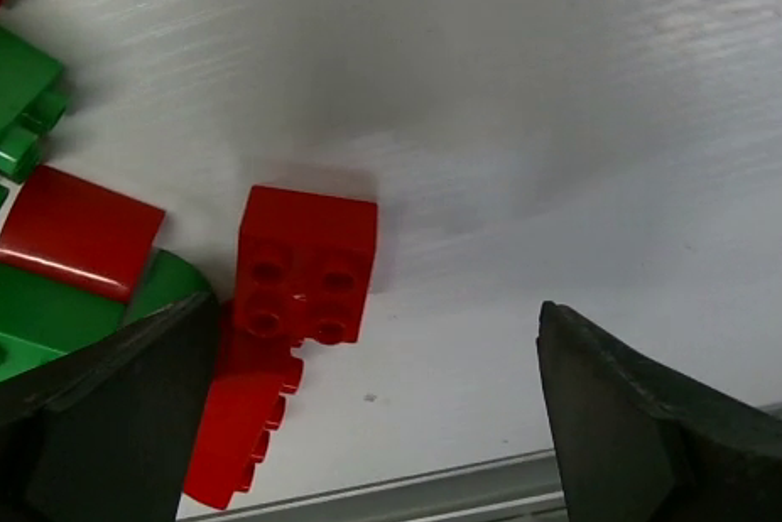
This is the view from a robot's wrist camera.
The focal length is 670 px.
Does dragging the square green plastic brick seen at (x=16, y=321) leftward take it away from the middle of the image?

yes

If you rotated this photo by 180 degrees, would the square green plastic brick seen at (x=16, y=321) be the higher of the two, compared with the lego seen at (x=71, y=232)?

yes

